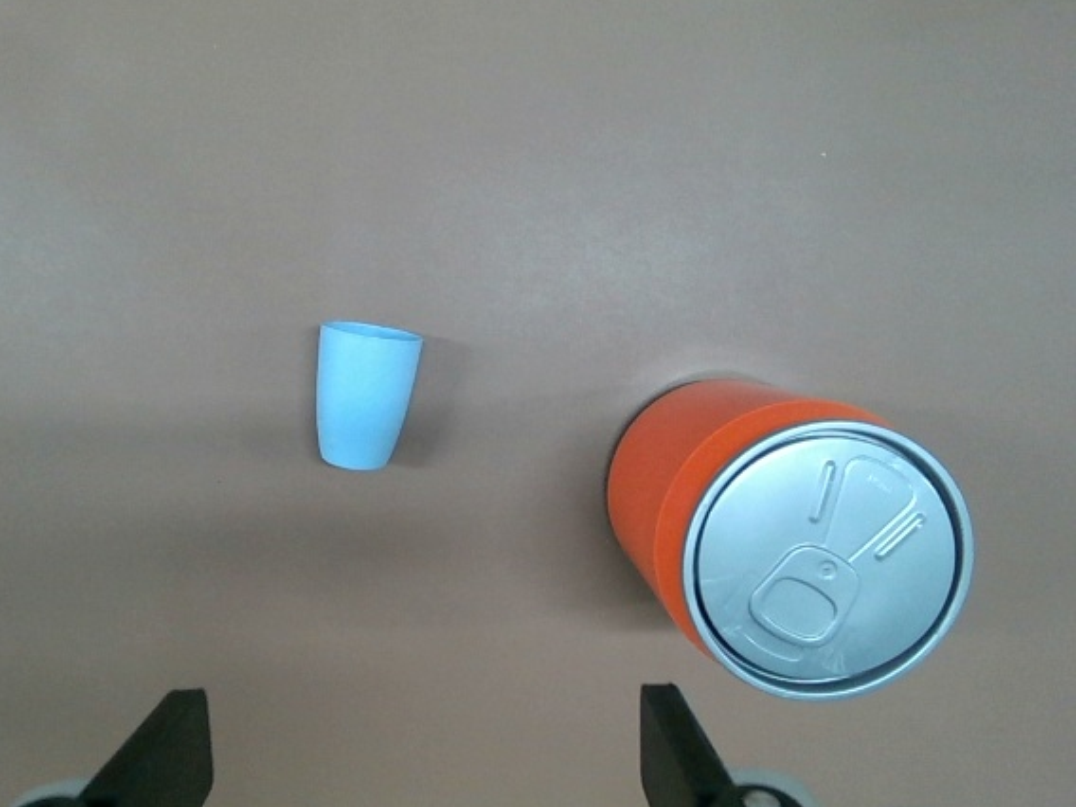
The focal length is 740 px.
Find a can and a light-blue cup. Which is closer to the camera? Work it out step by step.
Can: at (796, 531), depth ≈ 41.3 cm
Light-blue cup: at (366, 360), depth ≈ 54.6 cm
Comparison: 41.3 < 54.6
Closer: can
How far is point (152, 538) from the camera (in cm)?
63.0
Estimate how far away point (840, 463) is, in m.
0.41
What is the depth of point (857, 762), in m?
0.65
